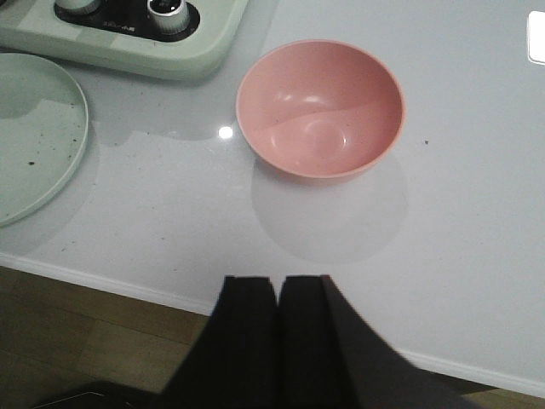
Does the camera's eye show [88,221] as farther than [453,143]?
No

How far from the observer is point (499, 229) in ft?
1.161

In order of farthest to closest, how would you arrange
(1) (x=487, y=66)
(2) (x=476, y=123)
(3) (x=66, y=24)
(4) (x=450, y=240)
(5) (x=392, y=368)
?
(1) (x=487, y=66) > (2) (x=476, y=123) > (3) (x=66, y=24) > (4) (x=450, y=240) > (5) (x=392, y=368)

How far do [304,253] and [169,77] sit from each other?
7.92 inches

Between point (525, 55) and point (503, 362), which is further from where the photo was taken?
point (525, 55)

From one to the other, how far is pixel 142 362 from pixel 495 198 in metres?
0.958

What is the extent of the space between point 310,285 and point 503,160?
347 millimetres

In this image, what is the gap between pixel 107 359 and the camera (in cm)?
106.5

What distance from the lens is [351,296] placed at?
13.08 inches

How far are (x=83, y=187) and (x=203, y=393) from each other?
344mm

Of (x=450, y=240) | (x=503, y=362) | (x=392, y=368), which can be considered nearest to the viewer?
(x=392, y=368)

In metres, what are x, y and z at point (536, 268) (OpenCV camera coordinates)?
(0.214, 0.060, 0.340)

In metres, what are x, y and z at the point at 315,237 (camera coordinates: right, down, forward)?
(0.038, 0.036, 0.353)

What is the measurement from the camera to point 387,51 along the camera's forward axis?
17.23 inches

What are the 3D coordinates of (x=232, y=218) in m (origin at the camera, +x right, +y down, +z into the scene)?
(-0.033, 0.021, 0.360)

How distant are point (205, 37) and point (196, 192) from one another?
135 mm

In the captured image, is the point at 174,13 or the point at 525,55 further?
the point at 525,55

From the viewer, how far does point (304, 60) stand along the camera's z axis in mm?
364

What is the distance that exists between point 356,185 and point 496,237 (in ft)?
0.397

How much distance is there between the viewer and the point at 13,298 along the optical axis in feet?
3.707

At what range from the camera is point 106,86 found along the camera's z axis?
41.8 centimetres

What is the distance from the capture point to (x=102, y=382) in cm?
104.4

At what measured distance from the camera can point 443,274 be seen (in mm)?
339
